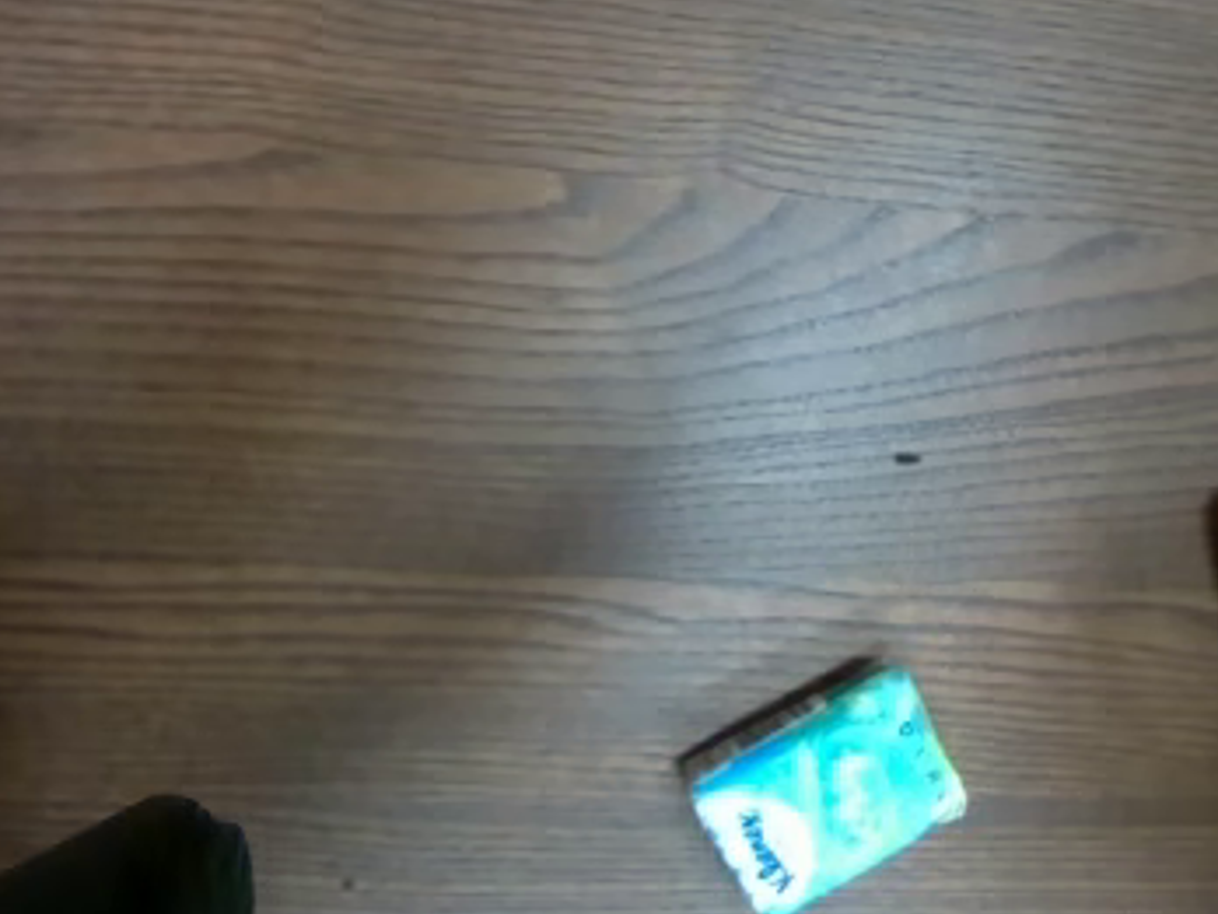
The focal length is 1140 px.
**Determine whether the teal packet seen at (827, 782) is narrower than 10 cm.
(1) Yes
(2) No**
1

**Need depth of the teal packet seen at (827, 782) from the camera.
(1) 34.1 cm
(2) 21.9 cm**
1

